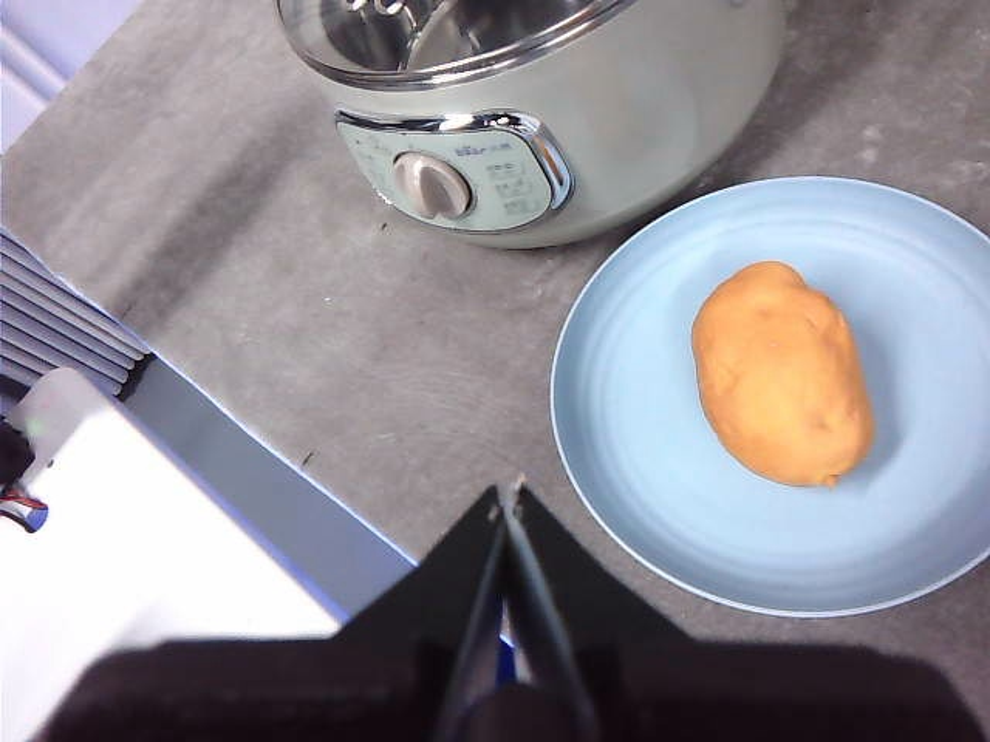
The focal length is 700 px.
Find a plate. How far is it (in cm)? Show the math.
Location: (652, 416)
Edges: (770, 180), (770, 614)
Span in the image = 614 - 180 = 434 px
Physical span ≈ 19.8 cm
Depth = focal length × physical span / span in the image = 700 × 19.8 / 434 = 31.9 cm
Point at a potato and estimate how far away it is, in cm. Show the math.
Location: (780, 371)
Edges: (754, 262), (804, 486)
Span in the image = √((804 - 754)² + (486 - 262)²) = 230 px
Physical span ≈ 9.1 cm
Depth = focal length × physical span / span in the image = 700 × 9.1 / 230 = 27.7 cm
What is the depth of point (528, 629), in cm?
10.2
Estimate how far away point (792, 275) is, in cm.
28.1
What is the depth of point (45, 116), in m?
0.695
